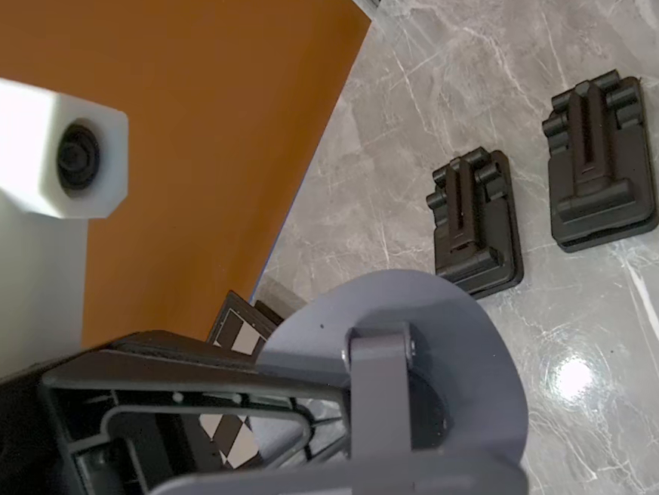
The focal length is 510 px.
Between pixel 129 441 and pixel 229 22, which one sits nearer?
pixel 129 441

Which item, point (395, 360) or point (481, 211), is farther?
point (481, 211)

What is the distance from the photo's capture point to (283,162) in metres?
0.676

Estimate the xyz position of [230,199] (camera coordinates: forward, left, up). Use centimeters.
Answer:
(65.5, 10.9, 5.0)

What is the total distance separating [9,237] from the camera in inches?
6.68

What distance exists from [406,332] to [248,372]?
4.8cm

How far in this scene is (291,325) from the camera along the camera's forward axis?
15.8cm

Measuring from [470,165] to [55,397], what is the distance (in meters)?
0.336

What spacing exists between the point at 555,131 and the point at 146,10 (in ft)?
1.383

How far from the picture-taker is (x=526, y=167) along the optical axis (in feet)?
1.309

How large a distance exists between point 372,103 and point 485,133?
0.172 m

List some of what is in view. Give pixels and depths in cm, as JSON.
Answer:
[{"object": "phone stand", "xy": [390, 411], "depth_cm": 13.3}]

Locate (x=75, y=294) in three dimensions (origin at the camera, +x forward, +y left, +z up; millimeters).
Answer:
(194, 82, -16)

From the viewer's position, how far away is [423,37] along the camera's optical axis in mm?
557

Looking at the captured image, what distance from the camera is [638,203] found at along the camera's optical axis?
0.981ft

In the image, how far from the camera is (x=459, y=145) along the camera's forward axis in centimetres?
46.4

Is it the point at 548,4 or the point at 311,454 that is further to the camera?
the point at 548,4

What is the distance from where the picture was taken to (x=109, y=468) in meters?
0.152
